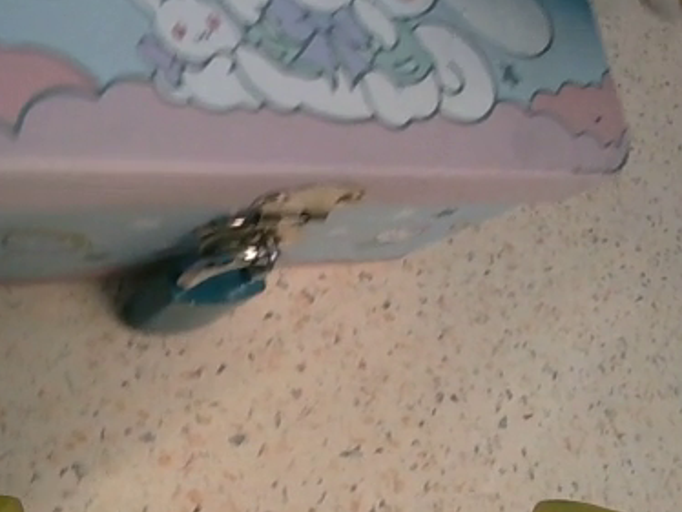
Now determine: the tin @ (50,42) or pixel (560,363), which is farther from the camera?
The farther one is pixel (560,363).

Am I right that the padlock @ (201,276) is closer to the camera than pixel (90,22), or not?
Nope.

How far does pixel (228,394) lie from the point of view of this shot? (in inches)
Roughly 6.9 inches from the viewpoint.

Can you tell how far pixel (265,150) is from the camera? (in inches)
Looks like 4.2 inches.

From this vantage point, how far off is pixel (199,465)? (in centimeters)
Around 16.4 centimeters.

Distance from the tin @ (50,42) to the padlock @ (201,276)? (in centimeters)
Approximately 6.1 centimeters.

